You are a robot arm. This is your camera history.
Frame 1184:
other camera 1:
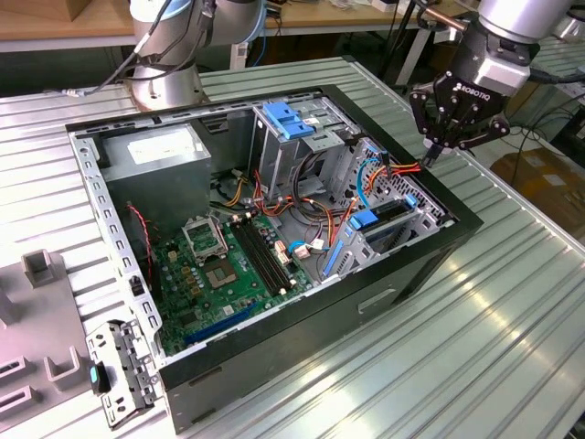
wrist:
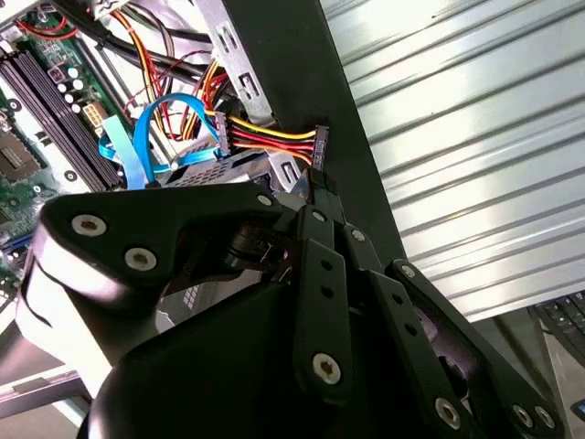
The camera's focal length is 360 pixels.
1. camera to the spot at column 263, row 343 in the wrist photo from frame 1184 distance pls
73 mm
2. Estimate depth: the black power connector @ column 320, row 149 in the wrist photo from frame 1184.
161 mm
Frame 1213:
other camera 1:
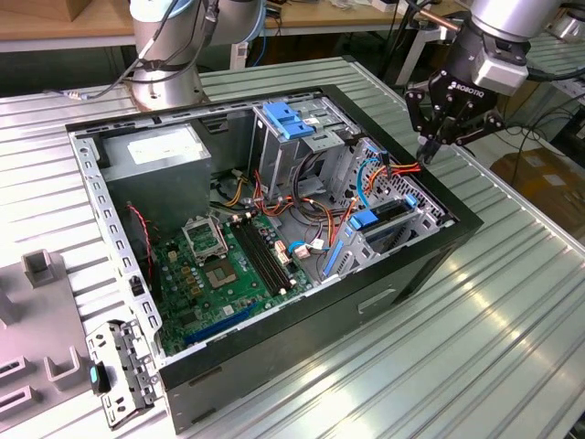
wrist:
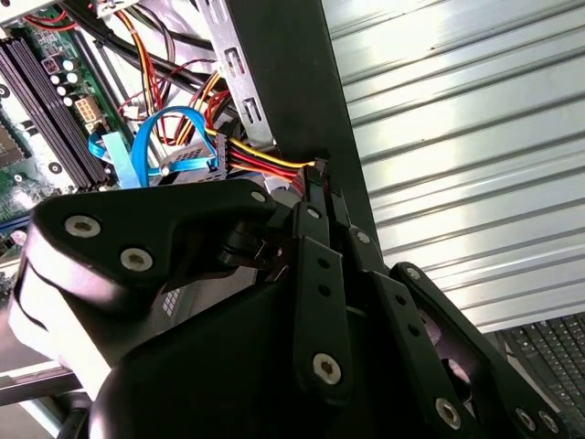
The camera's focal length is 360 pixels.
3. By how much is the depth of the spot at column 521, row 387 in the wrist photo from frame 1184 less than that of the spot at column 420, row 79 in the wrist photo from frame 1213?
230 mm
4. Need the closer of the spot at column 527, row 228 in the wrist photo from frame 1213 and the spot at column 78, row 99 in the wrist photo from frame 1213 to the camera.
the spot at column 78, row 99 in the wrist photo from frame 1213
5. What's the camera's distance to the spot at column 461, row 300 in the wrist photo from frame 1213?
453 mm
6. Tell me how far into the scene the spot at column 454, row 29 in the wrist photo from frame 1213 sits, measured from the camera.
299 mm
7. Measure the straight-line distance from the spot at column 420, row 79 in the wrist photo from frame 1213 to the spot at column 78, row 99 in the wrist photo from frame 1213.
296 mm
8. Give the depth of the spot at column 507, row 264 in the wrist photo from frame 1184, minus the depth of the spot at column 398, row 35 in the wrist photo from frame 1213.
129 mm
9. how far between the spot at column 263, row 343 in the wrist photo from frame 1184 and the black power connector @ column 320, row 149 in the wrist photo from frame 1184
106 mm
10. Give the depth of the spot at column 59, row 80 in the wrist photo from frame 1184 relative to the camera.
298 mm
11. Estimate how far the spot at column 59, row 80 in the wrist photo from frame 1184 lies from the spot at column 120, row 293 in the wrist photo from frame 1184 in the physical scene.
310 mm
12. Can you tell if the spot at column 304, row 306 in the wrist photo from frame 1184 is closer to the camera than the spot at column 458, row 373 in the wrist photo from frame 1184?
yes
